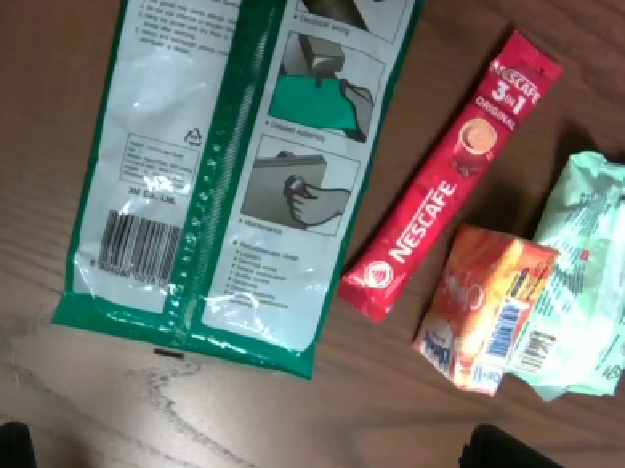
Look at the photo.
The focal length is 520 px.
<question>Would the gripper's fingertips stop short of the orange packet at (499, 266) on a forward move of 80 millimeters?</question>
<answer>yes</answer>
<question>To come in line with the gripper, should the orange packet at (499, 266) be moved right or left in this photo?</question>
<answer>left</answer>
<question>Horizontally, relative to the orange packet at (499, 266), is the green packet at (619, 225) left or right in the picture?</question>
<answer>right</answer>
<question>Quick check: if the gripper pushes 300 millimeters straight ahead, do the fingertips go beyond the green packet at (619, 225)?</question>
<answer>yes</answer>
